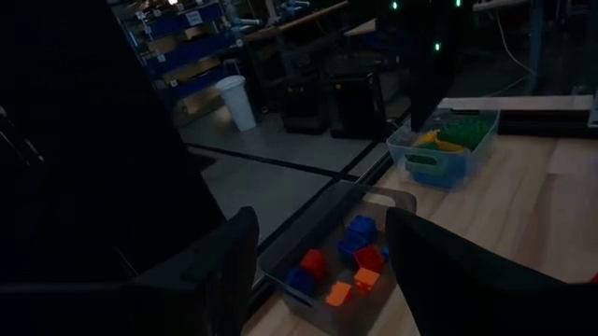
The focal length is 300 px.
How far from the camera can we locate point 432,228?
0.281ft

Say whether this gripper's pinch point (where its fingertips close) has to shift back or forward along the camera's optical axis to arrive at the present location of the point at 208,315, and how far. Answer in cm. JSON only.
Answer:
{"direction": "back", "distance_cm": 5.1}

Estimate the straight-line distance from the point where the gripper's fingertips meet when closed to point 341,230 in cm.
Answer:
39.4

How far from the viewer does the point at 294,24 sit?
353.5cm

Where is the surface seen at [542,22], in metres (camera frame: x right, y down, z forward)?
(1.791, -1.097, 2.220)

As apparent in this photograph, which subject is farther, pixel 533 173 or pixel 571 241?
pixel 533 173

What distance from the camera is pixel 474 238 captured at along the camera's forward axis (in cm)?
40.8

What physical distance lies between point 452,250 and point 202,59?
4.241 m

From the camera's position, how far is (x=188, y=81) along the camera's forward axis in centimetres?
391.8

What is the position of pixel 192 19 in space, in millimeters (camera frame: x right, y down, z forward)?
(-1350, -1879, 3720)

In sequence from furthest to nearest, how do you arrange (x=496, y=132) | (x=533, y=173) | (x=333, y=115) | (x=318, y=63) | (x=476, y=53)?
(x=318, y=63), (x=476, y=53), (x=333, y=115), (x=496, y=132), (x=533, y=173)

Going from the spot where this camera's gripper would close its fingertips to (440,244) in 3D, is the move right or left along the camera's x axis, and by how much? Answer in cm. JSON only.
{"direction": "right", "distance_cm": 2.5}

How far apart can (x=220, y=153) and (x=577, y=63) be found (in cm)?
332.2

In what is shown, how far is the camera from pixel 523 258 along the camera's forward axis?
1.189ft

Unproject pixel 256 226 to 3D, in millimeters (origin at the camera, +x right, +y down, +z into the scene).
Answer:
(-14, 17, 94)

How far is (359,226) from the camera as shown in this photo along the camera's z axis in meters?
0.458

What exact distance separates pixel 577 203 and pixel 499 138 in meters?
0.208

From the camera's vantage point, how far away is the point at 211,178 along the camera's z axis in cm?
280.7

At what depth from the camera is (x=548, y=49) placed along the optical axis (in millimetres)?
2483

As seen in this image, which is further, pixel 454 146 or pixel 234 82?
pixel 234 82

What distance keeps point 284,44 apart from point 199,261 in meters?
3.856

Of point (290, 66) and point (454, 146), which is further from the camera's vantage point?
point (290, 66)

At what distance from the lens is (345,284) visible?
0.367 meters

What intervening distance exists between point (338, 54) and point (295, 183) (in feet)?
7.015

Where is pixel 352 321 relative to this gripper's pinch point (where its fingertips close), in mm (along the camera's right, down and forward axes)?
(46, 143, 214)

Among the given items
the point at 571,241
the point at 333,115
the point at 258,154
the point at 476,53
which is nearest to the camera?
the point at 571,241

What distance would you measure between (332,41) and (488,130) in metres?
3.423
